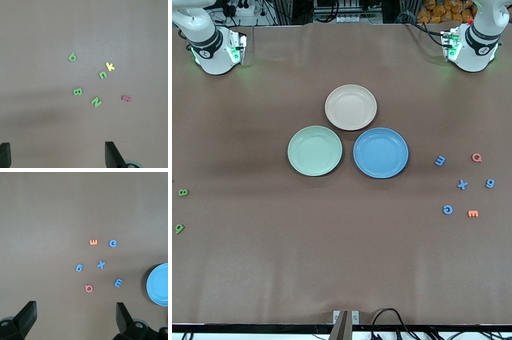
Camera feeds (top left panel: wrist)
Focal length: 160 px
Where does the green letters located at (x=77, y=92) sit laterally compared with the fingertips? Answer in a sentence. Laterally, the green letters located at (x=77, y=92) lies away from the gripper tips by 48 millimetres to the right.
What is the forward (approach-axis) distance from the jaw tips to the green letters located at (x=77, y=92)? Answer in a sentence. For the fingertips to be even with the green letters located at (x=77, y=92), the arm must advance 444 millimetres.
